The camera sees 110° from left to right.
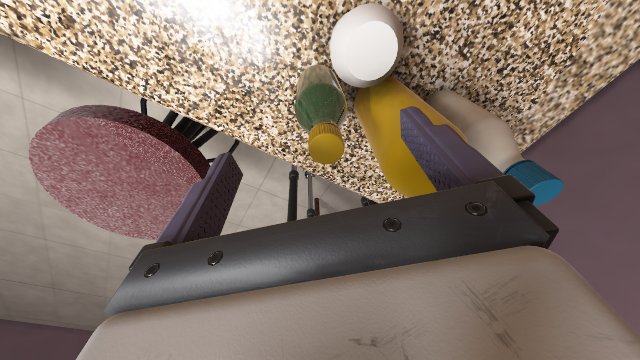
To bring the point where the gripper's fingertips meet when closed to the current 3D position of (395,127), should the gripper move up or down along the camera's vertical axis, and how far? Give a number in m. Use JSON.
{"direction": "up", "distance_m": 0.029}

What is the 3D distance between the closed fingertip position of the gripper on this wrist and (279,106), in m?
0.254

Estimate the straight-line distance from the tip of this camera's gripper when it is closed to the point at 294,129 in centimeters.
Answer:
26.3

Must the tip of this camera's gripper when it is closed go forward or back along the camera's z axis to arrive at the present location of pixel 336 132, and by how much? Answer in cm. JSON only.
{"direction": "forward", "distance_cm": 4.8}

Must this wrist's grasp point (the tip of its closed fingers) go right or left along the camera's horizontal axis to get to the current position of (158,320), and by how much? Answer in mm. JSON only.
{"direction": "left", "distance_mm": 35}

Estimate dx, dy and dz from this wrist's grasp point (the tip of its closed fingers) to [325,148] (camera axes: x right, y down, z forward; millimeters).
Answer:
(8, -4, 49)

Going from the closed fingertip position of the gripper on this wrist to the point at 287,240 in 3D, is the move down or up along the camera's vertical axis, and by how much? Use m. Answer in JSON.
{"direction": "down", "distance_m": 0.040}

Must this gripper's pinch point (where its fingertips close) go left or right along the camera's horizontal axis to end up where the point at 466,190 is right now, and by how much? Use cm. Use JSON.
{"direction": "right", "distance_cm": 4.3}

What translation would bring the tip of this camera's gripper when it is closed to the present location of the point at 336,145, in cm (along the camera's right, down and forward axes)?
(1.8, -0.7, 4.8)

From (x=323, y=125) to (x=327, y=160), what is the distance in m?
0.031

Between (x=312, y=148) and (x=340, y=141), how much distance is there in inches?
0.99

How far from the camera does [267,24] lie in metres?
0.308

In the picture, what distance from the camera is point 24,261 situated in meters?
2.073

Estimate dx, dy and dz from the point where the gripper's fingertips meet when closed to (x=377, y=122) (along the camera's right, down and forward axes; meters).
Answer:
(0.070, -0.043, 0.112)

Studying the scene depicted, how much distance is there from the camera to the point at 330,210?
6.115ft

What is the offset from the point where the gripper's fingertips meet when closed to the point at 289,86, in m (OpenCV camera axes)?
(-0.045, -0.123, 0.207)

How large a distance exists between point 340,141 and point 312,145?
0.024 metres

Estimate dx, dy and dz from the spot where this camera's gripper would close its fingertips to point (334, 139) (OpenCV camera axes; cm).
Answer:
(1.6, -1.1, 4.4)

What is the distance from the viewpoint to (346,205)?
1.838 meters

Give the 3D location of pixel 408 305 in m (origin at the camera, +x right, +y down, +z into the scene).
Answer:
(0.017, 0.024, 0.043)
